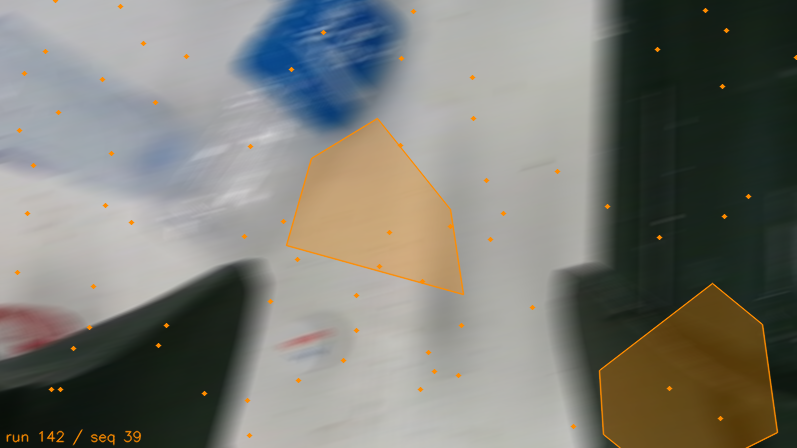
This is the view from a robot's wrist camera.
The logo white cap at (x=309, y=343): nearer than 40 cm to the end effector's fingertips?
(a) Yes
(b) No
a
